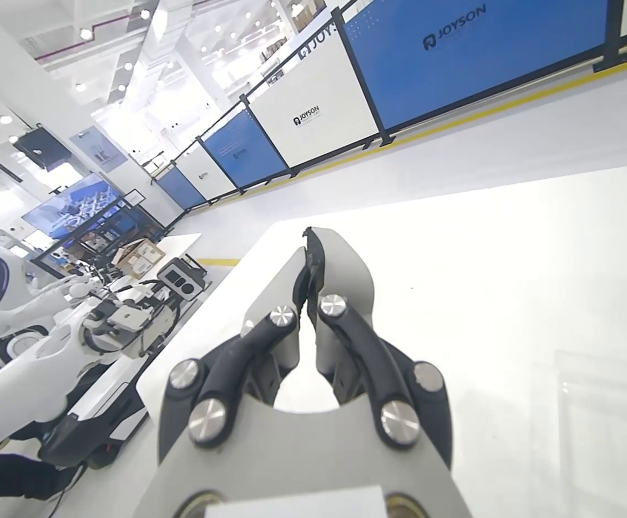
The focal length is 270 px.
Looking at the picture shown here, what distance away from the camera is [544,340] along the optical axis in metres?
0.25

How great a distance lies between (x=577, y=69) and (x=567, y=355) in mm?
2369

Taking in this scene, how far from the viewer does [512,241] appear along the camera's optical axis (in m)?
0.34

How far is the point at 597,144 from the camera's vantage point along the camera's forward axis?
3.782 ft

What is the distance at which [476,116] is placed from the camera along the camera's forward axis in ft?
5.98

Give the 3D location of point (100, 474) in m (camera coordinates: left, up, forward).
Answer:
(1.248, -1.263, 1.494)

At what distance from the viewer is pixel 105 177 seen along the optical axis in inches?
173.58

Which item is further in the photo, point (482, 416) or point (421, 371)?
point (482, 416)

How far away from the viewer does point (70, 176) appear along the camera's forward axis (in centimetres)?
436.3

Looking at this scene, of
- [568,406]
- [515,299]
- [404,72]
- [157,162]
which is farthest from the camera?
[157,162]

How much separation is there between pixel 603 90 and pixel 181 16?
6.44 m

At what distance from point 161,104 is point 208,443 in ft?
23.02

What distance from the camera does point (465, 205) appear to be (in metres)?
0.42

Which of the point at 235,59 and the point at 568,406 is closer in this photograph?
the point at 568,406

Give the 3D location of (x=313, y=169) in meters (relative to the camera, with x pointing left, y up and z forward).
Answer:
(-0.033, 1.070, 2.903)

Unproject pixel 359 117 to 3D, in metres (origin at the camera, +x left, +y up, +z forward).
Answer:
(-0.462, 1.368, 2.354)

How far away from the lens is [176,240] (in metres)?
1.83

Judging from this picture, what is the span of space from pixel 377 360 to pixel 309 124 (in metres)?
2.96

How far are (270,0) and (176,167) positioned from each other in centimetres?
430.5

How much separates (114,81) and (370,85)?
19.564 feet

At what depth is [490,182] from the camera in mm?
1349

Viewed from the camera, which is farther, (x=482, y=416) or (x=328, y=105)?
(x=328, y=105)

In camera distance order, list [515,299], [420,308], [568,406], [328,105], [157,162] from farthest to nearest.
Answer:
1. [157,162]
2. [328,105]
3. [420,308]
4. [515,299]
5. [568,406]
